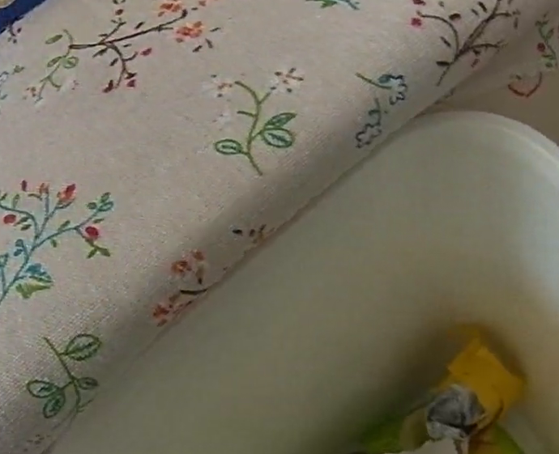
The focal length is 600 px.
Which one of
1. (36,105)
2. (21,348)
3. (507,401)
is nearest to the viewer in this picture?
(21,348)

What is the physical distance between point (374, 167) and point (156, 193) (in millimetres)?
77

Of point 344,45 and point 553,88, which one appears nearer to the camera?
point 344,45

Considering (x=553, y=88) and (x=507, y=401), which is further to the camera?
(x=507, y=401)

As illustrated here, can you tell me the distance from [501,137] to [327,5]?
0.072 m

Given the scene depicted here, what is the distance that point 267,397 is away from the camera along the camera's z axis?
0.877ft

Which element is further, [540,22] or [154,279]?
[540,22]

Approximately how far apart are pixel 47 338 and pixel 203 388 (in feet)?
0.317

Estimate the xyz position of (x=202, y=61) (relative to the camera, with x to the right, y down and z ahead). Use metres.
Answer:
(-0.022, -0.051, 0.181)

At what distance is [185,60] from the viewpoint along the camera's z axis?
18.3cm

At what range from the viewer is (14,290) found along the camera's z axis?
0.157 m

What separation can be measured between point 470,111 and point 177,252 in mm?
115

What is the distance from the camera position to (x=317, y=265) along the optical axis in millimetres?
223

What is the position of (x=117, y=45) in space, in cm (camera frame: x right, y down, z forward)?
(-5.3, -6.4, 19.8)

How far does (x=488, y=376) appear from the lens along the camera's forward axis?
0.312 meters

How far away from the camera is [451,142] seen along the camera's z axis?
0.204 metres

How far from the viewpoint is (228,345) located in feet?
0.741

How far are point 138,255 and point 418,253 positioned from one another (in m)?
0.137

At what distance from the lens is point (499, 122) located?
0.197m

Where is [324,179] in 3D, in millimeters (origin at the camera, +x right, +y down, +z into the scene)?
(12, -13, 162)

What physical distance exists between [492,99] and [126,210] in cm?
14.4

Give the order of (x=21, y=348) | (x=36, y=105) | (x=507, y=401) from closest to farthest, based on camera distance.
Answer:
(x=21, y=348) → (x=36, y=105) → (x=507, y=401)

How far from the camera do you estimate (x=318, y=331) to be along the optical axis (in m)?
0.256
